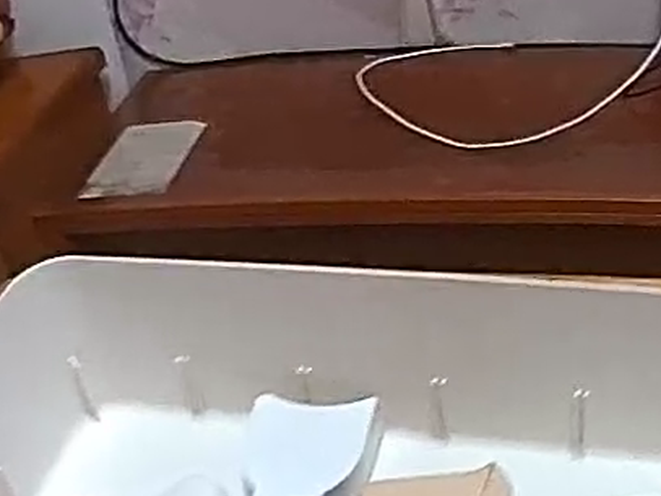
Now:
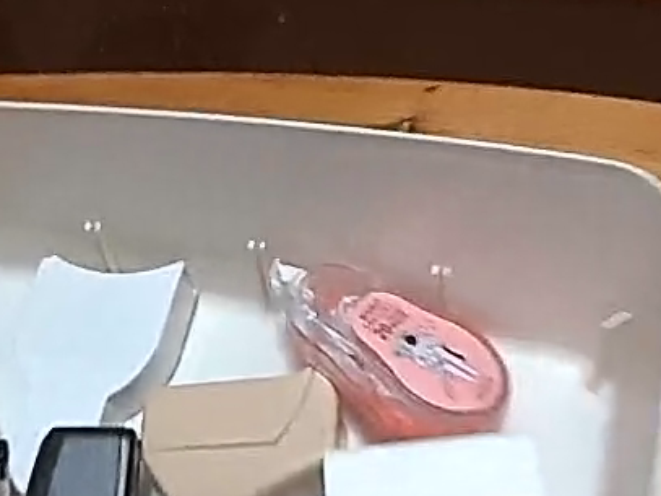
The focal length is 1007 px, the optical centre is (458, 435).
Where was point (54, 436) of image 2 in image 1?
out of view
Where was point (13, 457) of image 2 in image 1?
out of view
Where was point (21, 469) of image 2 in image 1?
out of view
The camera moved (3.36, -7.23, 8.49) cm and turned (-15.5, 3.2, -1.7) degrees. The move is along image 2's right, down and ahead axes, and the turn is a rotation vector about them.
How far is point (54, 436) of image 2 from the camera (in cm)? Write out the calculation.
In image 1: out of view, so can't triangulate
Depth ≈ 27.1 cm
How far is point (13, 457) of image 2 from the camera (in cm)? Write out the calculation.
In image 1: out of view, so can't triangulate
Depth ≈ 29.0 cm
